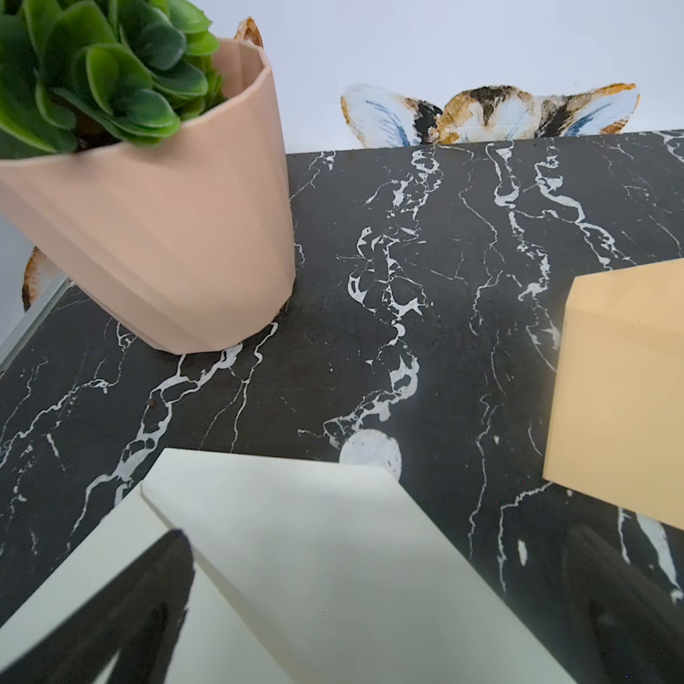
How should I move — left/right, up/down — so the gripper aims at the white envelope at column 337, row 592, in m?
left: 0.02m, down: 0.06m

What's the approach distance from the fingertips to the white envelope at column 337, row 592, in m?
0.03m

